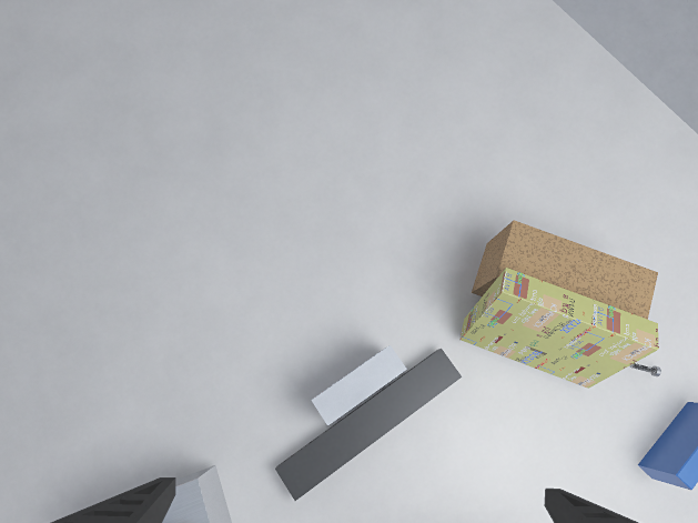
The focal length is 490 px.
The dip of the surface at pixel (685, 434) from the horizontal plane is 90 degrees.
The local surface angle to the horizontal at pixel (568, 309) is 19 degrees.
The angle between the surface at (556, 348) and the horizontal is 70 degrees.
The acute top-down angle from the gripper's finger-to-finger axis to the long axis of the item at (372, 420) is 36 degrees.
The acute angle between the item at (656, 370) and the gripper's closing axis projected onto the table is 13 degrees.
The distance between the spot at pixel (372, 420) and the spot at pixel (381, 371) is 55 mm.
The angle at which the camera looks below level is 76 degrees.
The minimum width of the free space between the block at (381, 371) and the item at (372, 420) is 5 mm.
